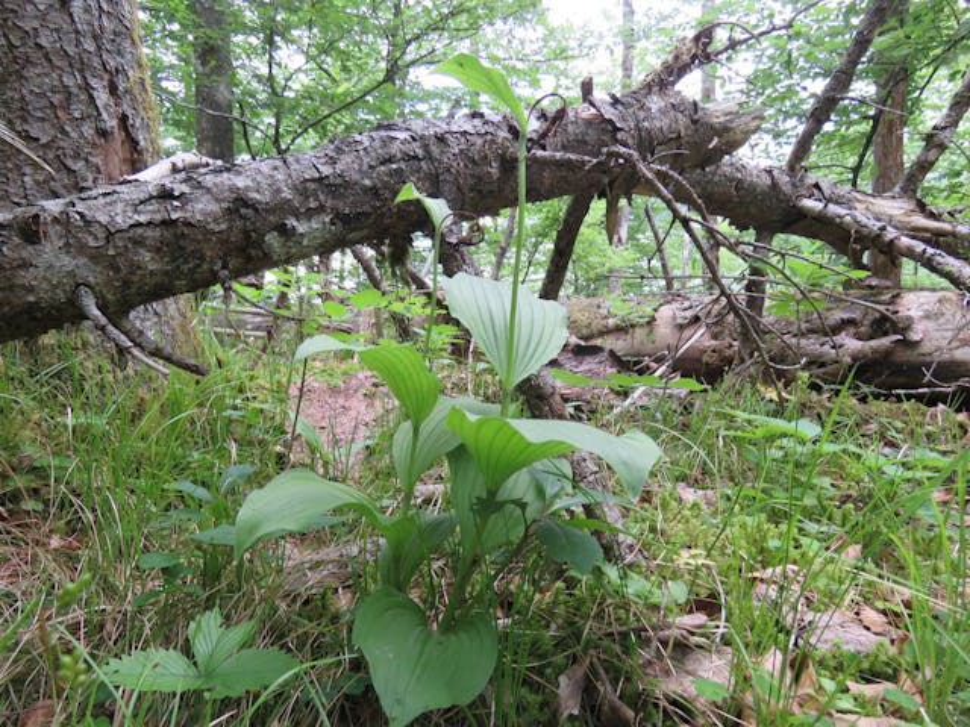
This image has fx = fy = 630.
depth at the plant stem at x=514, y=274 - 57.5 cm
measured depth of the green leafy plant at x=206, y=662 - 50.9 cm
dist the pleated green leaf at x=296, y=506 to the plant stem at x=514, y=274 - 27.7 cm
3D dist the broad oval leaf at x=549, y=443 to the green leafy plant at x=206, y=662 - 33.0 cm
farther from viewpoint the surface at x=516, y=489 vs the broad oval leaf at x=549, y=443 - the surface at x=516, y=489
more remote of the surface at x=140, y=232 and the pleated green leaf at x=296, y=506 - the surface at x=140, y=232
